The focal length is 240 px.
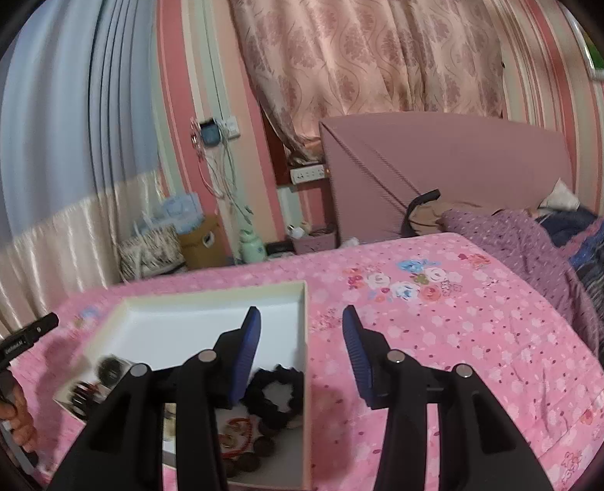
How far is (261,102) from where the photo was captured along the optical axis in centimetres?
85.7

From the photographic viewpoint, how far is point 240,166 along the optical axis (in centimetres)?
99.5

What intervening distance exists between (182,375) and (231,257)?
115.1 centimetres

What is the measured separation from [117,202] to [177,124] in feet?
1.539

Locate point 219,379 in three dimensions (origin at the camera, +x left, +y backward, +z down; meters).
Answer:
(0.027, -0.067, 0.045)

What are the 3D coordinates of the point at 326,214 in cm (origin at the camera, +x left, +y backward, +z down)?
(-11.5, -110.0, -14.4)

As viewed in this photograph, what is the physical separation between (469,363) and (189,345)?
323 millimetres

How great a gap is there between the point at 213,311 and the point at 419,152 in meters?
0.985

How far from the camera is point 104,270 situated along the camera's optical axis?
546 mm

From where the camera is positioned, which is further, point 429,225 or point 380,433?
point 429,225

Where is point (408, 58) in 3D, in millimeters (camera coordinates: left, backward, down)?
(-475, -738, -836)

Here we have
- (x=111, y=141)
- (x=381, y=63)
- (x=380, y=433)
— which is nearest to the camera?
(x=380, y=433)

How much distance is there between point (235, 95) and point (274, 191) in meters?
0.478

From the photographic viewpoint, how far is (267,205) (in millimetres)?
1070

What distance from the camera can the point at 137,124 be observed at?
0.794 metres

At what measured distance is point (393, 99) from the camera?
87.7 cm

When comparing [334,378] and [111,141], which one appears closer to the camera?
[334,378]

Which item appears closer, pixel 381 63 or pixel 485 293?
pixel 485 293

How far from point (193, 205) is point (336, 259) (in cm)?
86.7

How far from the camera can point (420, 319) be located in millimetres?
233

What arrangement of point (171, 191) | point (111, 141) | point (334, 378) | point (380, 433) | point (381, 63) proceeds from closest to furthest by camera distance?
1. point (380, 433)
2. point (334, 378)
3. point (111, 141)
4. point (381, 63)
5. point (171, 191)

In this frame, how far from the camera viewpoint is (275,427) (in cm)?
14.6

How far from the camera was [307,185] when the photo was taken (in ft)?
3.413
